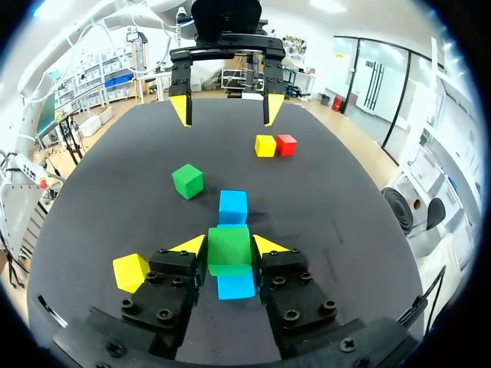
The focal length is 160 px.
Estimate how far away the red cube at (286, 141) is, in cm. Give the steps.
Physical size ≈ 4.2 cm
Edges: (286, 134), (286, 156)
Size in the image = 156 - 134 = 22 px
Depth = focal length · physical size / size in the image = 160 · 4.2 / 22 = 30.5 cm
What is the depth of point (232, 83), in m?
3.151
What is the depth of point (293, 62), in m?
3.371
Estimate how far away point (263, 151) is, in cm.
28.5
